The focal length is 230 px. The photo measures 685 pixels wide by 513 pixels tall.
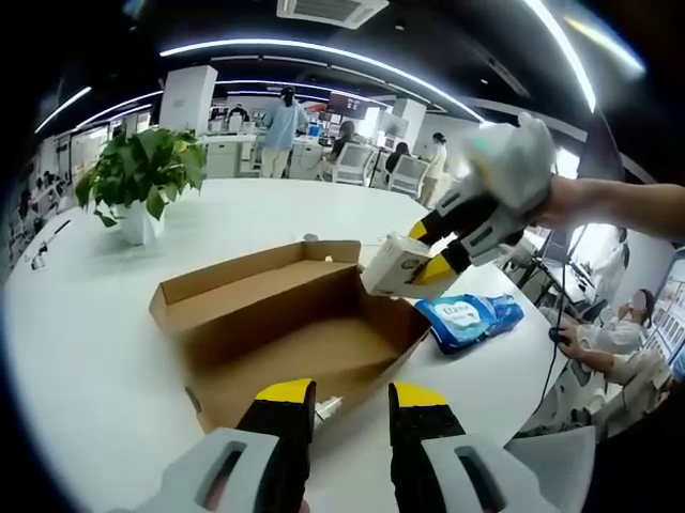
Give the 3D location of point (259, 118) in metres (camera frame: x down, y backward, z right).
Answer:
(-3.670, -3.844, -2.133)

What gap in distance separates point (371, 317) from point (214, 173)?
121.94 inches

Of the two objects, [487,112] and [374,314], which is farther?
[487,112]

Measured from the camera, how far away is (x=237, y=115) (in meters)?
3.410

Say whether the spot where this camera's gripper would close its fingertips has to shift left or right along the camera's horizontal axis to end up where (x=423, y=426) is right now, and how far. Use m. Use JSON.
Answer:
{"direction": "right", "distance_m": 0.027}

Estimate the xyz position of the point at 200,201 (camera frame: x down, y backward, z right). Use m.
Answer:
(-0.269, -0.620, -0.530)

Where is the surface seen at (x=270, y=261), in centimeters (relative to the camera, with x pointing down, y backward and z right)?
(-3.3, -40.5, -15.6)

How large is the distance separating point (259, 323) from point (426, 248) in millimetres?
221

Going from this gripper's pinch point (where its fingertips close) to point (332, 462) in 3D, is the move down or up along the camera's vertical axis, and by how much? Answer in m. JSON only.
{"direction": "down", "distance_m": 0.160}

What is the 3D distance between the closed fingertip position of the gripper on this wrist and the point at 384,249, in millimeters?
126

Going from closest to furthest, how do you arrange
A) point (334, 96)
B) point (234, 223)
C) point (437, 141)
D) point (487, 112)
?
point (234, 223) → point (334, 96) → point (437, 141) → point (487, 112)

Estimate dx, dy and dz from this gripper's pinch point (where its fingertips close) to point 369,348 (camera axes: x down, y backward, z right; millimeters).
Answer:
(59, -214, 29)

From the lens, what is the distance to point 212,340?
22.2 centimetres

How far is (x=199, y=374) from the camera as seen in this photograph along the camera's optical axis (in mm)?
221

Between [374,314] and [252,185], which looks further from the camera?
[252,185]

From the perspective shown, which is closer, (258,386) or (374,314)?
(258,386)

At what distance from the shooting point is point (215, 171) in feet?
7.663

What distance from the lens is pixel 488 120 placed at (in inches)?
128.14

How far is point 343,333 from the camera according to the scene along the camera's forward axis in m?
0.351

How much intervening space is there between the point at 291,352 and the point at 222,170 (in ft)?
10.047

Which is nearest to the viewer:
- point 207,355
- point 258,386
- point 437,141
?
point 207,355

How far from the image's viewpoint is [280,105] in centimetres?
185.8

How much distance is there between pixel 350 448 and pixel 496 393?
277mm

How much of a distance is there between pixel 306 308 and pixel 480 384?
32.6cm

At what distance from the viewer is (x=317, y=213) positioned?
709 mm

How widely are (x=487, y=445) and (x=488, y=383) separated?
370 millimetres

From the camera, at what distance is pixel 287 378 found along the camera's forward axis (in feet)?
0.876
